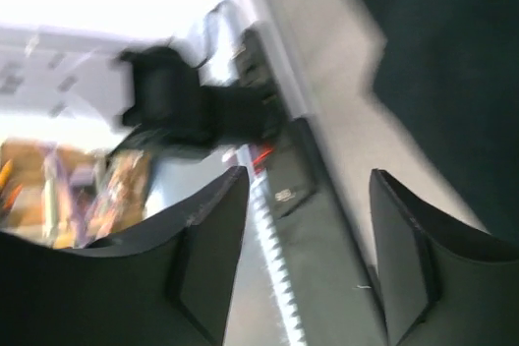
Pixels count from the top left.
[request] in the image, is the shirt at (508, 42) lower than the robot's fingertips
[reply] No.
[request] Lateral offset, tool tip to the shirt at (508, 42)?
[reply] 102 millimeters right.
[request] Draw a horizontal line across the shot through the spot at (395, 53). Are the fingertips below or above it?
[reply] Below.
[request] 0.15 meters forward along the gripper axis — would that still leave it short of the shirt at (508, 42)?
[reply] No.
